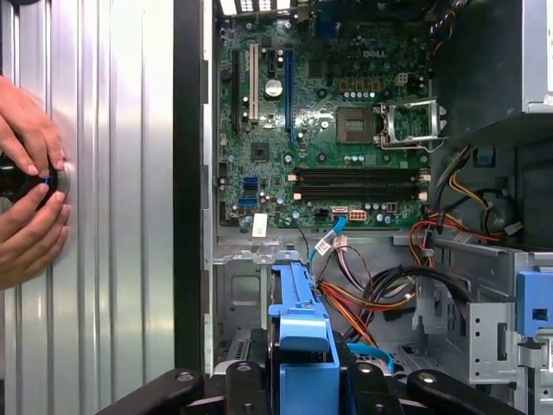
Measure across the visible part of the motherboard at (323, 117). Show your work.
Physical size ≈ 22.7 cm
Opposite edges: (322, 227), (325, 30)
Size in pixels = √((325 − 322)² + (227 − 30)²) = 197 px
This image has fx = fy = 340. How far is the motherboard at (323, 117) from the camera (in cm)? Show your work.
Depth = focal length × physical size / size in pixels = 340 × 22.7 / 197 = 39.2 cm
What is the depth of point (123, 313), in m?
0.417
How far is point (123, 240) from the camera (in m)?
0.417
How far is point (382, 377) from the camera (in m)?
0.104
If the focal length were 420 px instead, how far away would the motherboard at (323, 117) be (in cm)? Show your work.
Depth = focal length × physical size / size in pixels = 420 × 22.7 / 197 = 48.4 cm
